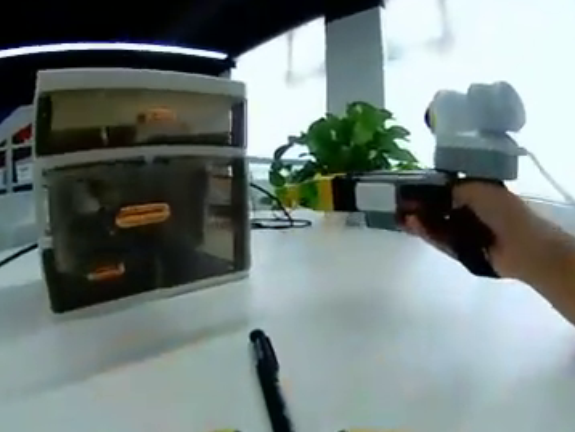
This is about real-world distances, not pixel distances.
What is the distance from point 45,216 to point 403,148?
3.037 ft

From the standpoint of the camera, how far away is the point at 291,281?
1.225 ft

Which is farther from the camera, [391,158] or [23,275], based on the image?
[391,158]

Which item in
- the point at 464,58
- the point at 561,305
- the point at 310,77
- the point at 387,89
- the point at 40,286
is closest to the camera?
the point at 561,305

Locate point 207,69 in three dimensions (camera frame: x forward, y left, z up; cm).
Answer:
(455.0, 111.4, 219.1)

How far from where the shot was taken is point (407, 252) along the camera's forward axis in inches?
22.03

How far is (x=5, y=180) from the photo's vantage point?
3.57 metres

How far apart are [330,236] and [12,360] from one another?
2.032 feet

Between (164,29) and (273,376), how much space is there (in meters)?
4.18

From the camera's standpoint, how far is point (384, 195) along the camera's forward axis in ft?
0.75

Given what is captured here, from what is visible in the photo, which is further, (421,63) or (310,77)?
(310,77)

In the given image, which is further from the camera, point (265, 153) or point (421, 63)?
point (265, 153)

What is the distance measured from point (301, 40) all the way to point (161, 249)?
3.56m

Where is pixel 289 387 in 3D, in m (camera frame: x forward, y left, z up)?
(0.166, -0.002, -0.092)

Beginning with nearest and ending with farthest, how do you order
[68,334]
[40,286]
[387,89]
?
[68,334] → [40,286] → [387,89]

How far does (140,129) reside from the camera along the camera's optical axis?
29.4 centimetres

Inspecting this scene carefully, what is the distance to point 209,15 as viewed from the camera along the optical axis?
10.411ft

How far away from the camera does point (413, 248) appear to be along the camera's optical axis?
0.61 m

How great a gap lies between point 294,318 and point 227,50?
451.2 cm

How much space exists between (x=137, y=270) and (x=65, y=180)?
111mm

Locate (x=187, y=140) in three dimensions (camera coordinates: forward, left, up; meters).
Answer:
(0.329, 0.100, 0.080)

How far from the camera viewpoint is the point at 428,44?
221.7 cm

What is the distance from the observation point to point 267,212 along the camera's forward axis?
1182mm
